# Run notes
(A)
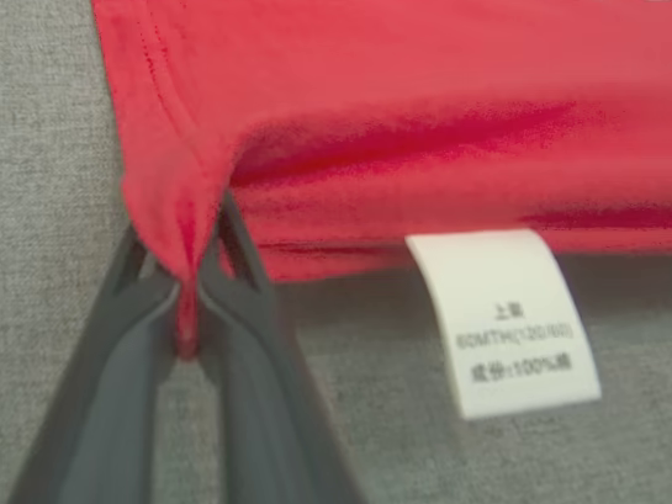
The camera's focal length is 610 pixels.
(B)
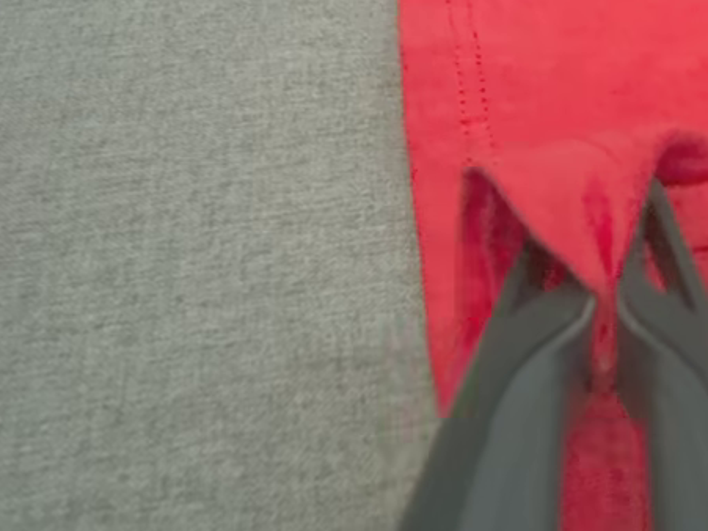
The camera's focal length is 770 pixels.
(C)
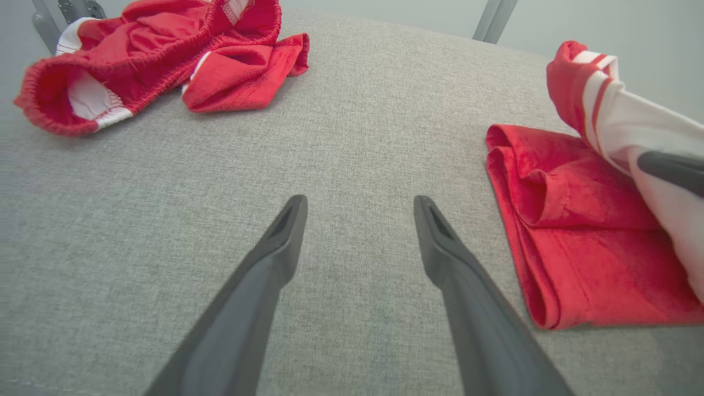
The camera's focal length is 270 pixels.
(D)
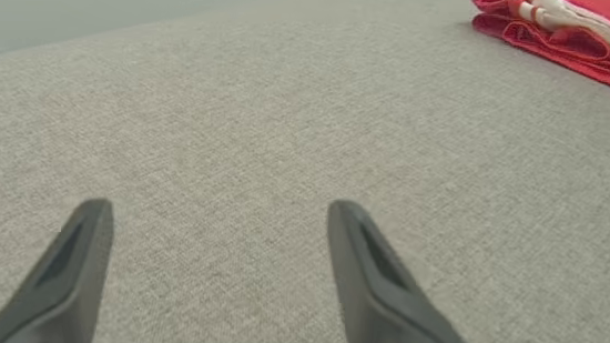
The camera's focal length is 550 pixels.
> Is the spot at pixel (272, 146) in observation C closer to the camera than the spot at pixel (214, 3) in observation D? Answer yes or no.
yes
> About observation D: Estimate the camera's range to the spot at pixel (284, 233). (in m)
0.197
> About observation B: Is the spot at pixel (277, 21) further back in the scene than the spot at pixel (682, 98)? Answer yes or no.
yes
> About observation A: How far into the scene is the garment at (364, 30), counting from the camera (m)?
0.196
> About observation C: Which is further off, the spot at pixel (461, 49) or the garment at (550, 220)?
spot at pixel (461, 49)
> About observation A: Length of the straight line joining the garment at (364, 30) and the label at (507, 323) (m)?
0.119
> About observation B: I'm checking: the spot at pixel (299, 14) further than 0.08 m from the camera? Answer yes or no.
yes
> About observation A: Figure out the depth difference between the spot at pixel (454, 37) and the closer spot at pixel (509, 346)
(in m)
0.096
